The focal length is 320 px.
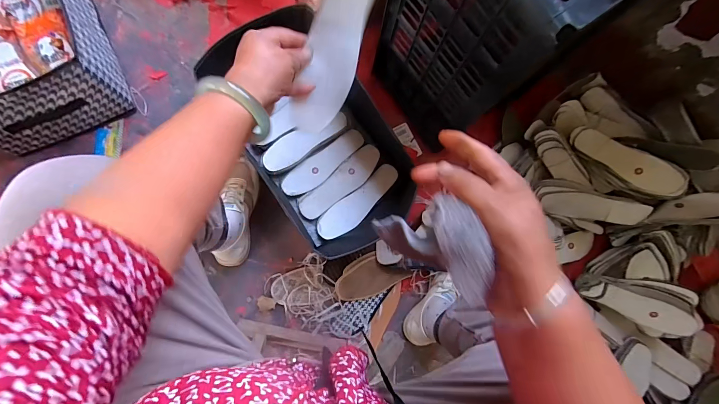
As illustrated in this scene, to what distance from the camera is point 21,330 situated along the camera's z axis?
15.8 centimetres

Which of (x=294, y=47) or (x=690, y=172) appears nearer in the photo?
(x=294, y=47)

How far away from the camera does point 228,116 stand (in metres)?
0.278

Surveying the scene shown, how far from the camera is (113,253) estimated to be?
0.213 metres

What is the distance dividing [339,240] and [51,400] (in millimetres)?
615

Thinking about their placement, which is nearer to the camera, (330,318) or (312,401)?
(312,401)

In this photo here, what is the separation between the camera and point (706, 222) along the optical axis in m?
0.728

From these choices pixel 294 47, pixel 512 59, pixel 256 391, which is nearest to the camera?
pixel 256 391

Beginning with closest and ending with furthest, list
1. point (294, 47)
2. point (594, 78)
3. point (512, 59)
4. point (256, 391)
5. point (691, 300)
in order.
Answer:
point (256, 391) < point (294, 47) < point (512, 59) < point (691, 300) < point (594, 78)

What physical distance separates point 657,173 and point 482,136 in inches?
15.42

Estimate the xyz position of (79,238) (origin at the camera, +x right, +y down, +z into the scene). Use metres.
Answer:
(-0.177, 0.023, 0.203)

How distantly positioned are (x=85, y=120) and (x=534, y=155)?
1.046 m

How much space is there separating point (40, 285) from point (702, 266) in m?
1.287

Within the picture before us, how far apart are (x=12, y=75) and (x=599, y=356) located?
108.9 centimetres

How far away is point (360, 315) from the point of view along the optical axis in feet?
2.407

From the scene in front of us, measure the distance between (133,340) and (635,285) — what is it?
3.177ft

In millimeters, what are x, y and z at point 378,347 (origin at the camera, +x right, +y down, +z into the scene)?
(43, 334, 736)

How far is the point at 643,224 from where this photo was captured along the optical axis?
30.43 inches

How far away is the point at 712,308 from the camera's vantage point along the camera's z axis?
842 millimetres

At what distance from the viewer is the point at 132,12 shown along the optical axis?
0.819 m

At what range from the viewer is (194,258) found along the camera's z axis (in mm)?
401

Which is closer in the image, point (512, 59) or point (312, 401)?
point (312, 401)

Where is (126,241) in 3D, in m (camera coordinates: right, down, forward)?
(-0.157, 0.026, 0.217)
